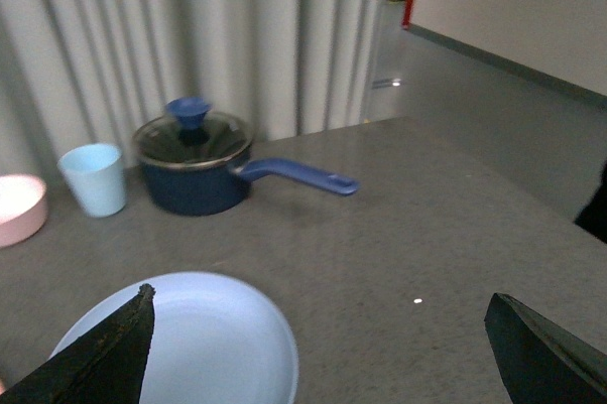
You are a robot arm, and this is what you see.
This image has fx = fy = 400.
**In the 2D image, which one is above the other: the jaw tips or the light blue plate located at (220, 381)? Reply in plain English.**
In the 2D image, the jaw tips are above the light blue plate located at (220, 381).

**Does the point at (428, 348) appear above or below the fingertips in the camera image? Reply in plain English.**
The point at (428, 348) appears below the fingertips in the camera image.

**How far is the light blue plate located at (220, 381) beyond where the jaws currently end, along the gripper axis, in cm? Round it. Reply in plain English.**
The approach depth from the fingertips to the light blue plate located at (220, 381) is about 16 centimeters.

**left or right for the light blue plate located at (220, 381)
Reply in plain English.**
The light blue plate located at (220, 381) lies to the gripper's left.

